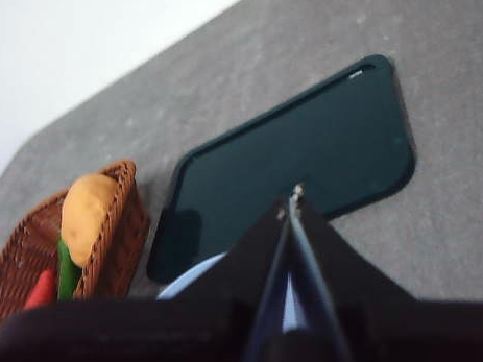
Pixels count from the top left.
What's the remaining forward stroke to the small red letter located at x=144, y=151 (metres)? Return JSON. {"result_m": null}
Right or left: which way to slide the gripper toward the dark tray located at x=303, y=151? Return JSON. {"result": "right"}
